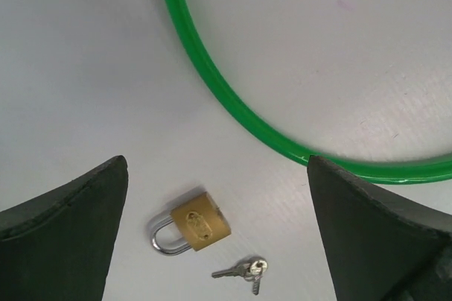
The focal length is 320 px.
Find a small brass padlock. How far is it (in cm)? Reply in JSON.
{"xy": [196, 216], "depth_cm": 23.0}
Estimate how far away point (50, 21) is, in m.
0.208
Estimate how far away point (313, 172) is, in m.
0.142
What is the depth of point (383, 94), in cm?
21.8
